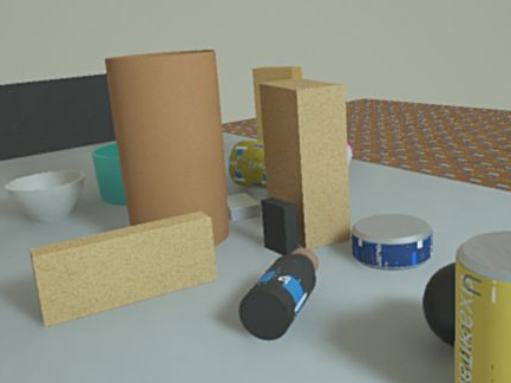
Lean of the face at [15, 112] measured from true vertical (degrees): 0
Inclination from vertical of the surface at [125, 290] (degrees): 0
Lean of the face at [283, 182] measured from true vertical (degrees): 0
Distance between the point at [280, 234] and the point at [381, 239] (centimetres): 12
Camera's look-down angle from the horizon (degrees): 16
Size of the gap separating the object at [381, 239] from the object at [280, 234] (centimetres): 6
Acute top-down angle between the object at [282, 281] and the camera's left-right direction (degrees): 68
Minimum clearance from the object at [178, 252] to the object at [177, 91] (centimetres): 6
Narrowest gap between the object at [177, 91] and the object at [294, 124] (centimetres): 5
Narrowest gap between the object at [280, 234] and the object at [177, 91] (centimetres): 6
